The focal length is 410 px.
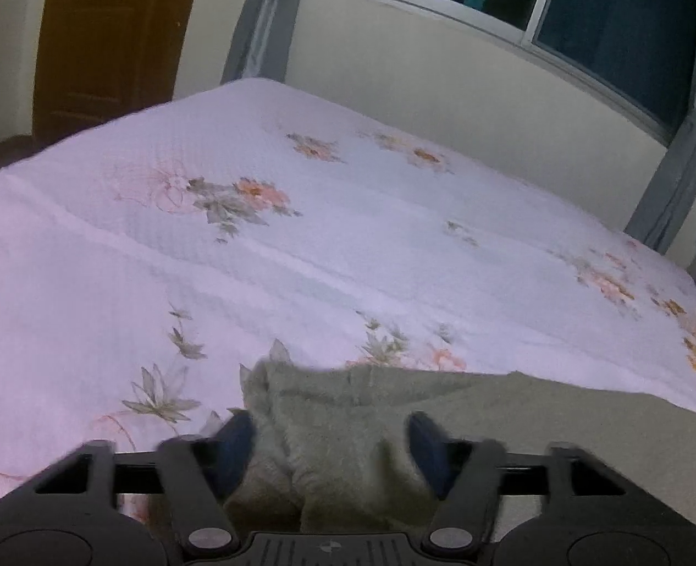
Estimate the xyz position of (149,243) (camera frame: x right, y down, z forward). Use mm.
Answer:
(-132, -28, 253)

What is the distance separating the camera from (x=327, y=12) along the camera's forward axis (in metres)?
1.22

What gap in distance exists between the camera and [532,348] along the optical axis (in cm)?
29.6

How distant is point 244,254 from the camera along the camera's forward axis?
0.28m

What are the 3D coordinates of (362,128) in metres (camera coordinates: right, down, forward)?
(0.030, -0.316, 0.804)

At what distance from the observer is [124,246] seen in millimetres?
240

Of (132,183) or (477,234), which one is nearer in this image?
(132,183)

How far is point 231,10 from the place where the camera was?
3.922 feet

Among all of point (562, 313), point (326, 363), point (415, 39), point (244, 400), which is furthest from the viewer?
point (415, 39)

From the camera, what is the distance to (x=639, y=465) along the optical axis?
20.8cm

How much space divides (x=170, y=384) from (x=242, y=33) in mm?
1302

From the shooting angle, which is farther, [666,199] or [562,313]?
[666,199]

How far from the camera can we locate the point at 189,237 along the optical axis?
0.27m

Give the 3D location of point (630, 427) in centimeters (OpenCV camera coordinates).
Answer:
(20.7, 9.8, 23.4)

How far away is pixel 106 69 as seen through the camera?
1.31m

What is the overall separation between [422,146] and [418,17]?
71.8 cm

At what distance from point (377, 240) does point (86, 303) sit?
0.25m

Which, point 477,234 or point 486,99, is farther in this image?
point 486,99

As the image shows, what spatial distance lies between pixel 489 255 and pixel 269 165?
26.1 cm

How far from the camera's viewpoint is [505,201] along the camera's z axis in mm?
668

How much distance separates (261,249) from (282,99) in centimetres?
62.1

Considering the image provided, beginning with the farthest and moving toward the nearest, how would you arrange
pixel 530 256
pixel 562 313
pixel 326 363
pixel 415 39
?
pixel 415 39 → pixel 530 256 → pixel 562 313 → pixel 326 363

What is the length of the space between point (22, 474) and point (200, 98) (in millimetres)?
648
